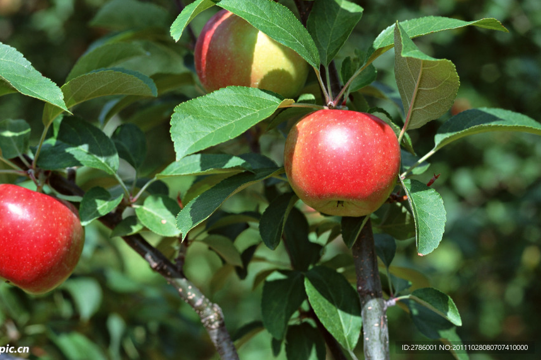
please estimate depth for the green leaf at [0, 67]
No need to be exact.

~0.50 meters

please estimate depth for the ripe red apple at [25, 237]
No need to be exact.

~0.55 meters

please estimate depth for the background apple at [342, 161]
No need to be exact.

~0.49 meters

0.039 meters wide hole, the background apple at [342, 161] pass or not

no

